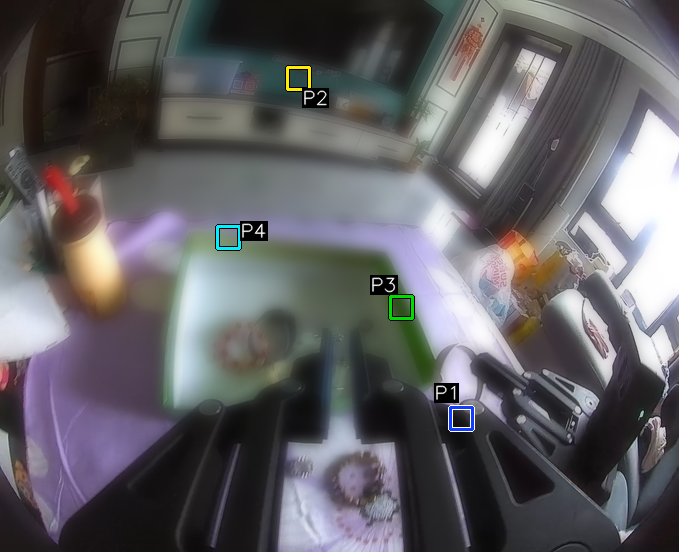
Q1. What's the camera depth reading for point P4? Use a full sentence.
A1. Looking through the camera, point P4 is about 0.293 m away.

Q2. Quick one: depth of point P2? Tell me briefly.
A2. Point P2 lies at roughly 1.531 m from the camera.

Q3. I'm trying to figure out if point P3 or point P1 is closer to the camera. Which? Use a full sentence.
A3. When point P3 and point P1 are compared by distance to the camera, the closer is point P1.

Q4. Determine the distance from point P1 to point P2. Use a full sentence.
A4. The distance from point P1 to point P2 is 2.087 m.

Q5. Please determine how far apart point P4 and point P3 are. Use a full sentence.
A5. The distance separating point P4 and point P3 is roughly 0.237 m.

